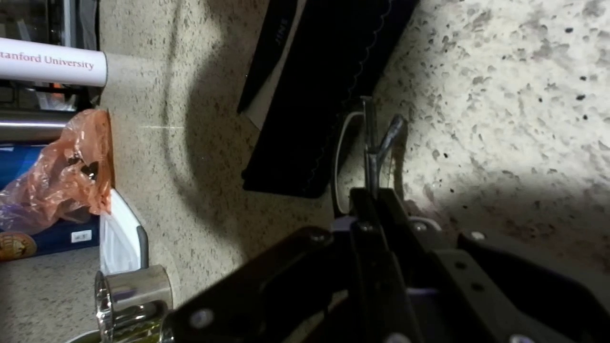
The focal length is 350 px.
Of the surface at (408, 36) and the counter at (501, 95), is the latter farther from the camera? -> No.
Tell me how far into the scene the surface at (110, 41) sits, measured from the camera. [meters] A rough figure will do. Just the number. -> 0.69
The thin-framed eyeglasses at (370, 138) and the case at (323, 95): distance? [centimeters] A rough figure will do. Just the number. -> 4
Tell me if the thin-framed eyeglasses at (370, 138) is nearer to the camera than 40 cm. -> Yes.
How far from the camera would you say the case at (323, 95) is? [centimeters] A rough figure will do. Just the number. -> 20
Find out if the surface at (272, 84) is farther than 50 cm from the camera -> No.
